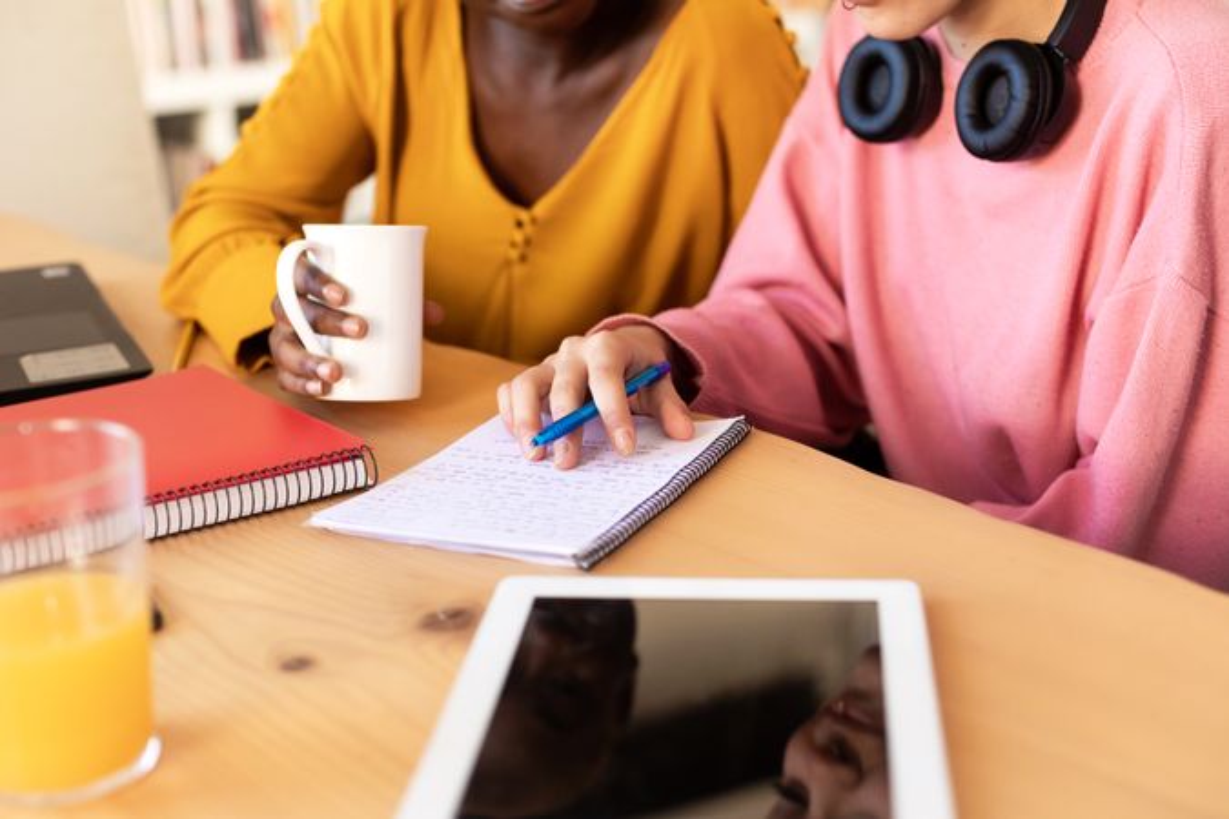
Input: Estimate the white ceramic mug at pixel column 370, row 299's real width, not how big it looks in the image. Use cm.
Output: Looks like 10.8 centimeters.
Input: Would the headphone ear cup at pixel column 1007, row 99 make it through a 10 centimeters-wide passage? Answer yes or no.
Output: Yes.
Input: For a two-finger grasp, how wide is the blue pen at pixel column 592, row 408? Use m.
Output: Roughly 0.009 meters.
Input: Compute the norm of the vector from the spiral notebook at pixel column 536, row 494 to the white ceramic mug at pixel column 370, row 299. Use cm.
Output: Roughly 20.2 centimeters.
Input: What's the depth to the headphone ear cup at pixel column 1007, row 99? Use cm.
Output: 118.9 centimeters from the camera.
